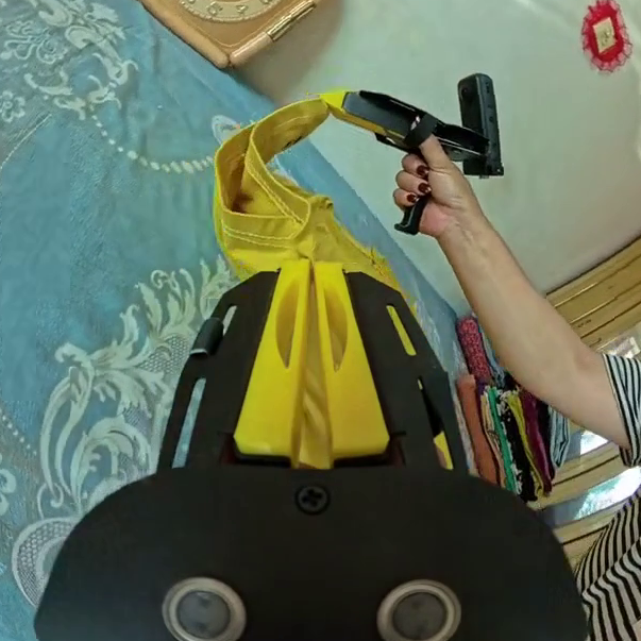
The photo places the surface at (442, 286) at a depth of 72in.
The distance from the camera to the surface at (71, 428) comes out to 7in.
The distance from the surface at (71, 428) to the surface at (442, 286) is 76in.
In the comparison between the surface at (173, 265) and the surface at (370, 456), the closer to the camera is the surface at (370, 456).
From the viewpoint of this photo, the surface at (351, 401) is 3in away.
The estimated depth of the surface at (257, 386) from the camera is 3in.
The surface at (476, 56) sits 28in from the camera.
